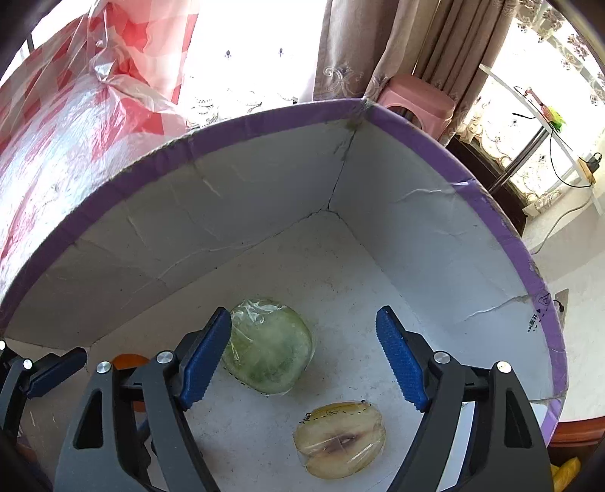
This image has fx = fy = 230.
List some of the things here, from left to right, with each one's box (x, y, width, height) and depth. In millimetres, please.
1. green plastic-wrapped vegetable: [222, 299, 91, 95]; 127 mm
2. plastic-wrapped potato half: [293, 402, 93, 78]; 109 mm
3. pink plastic stool: [378, 75, 77, 64]; 622 mm

